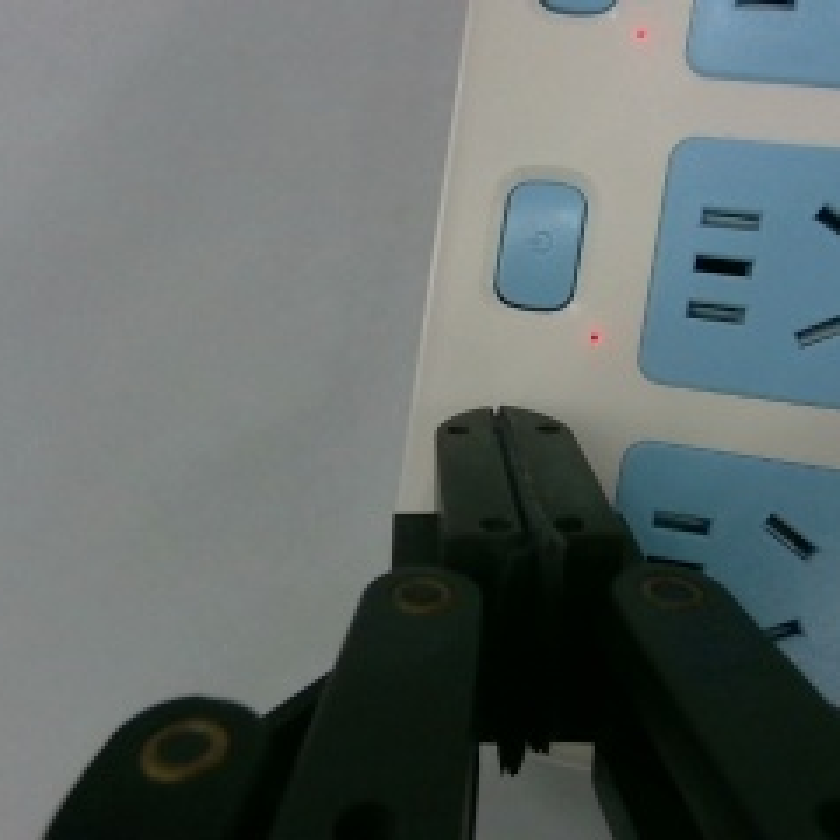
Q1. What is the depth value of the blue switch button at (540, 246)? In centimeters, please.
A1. Estimated at 10.9 cm.

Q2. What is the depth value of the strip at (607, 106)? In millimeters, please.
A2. About 106 mm.

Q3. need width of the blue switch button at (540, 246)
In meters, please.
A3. Close to 0.011 m.

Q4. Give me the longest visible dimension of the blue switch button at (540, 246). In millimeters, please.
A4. It measures roughly 19 mm.

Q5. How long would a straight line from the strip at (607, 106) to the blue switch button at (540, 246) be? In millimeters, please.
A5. Close to 21 mm.

